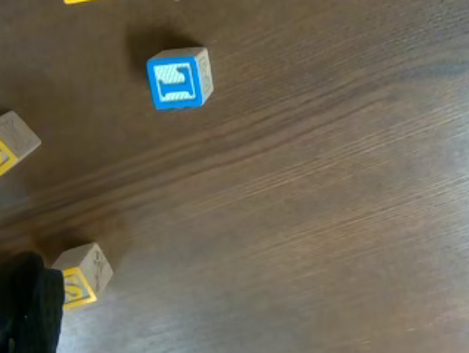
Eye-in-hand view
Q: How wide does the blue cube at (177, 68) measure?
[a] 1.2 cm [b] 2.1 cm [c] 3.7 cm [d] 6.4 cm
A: c
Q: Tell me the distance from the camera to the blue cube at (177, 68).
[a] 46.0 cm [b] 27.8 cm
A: b
